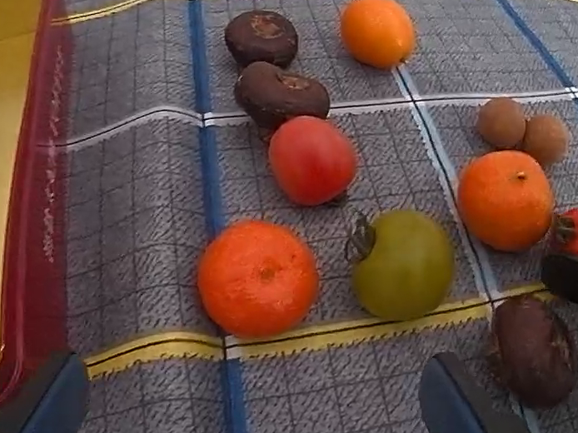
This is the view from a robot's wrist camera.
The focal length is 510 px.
Going straight from the green tomato at pixel <406, 253> to the red tomato at pixel <313, 160> covers 0.050 metres.
The width across the red tomato at pixel <313, 160> works out to 0.032 metres.
The z-distance from the camera to the red tomato at pixel <313, 160> is 0.186 metres.
